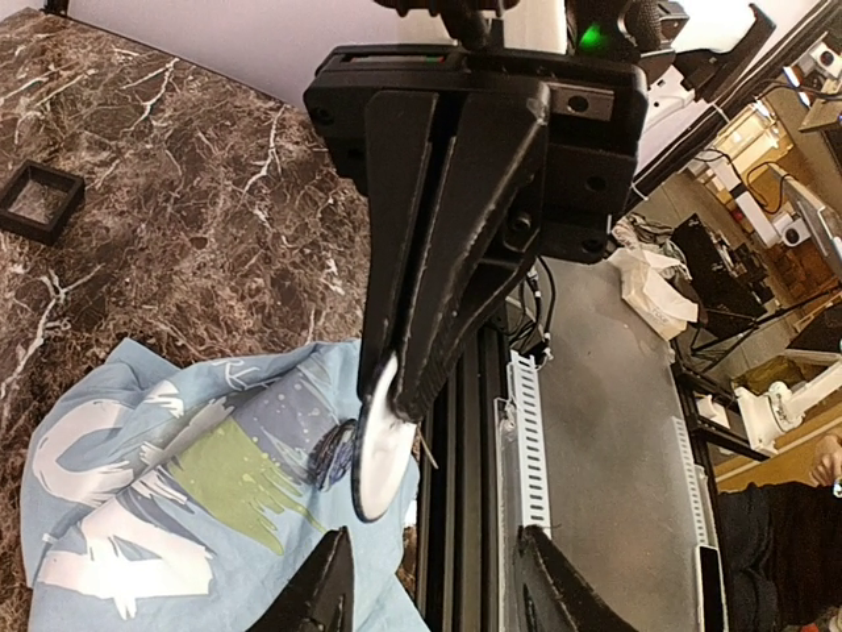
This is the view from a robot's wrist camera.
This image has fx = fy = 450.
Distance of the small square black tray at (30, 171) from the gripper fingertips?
442 millimetres.
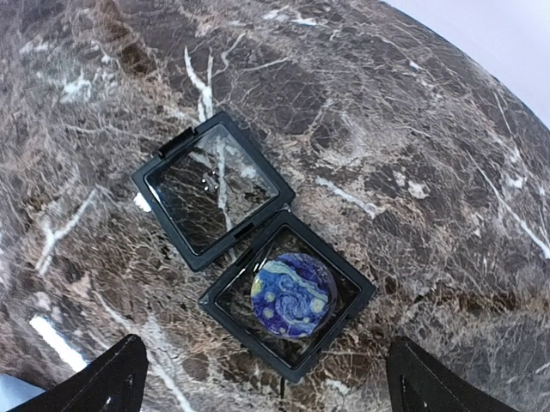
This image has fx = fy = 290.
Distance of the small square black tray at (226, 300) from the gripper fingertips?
64 millimetres.
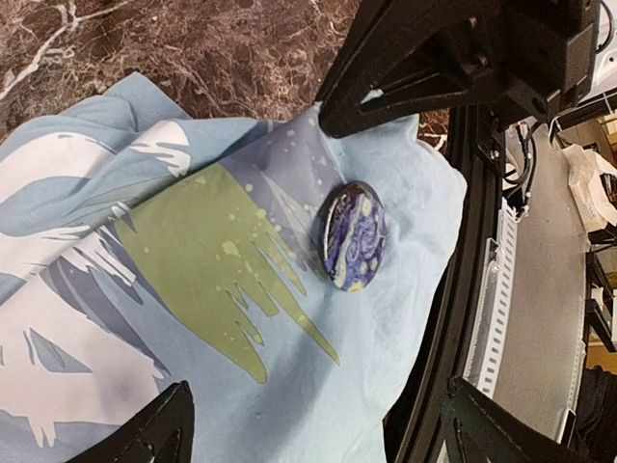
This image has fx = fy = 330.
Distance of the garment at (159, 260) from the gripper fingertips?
68 millimetres.
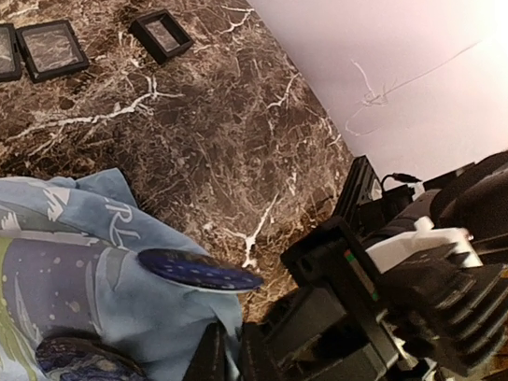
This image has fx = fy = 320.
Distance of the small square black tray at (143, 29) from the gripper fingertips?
381 millimetres.
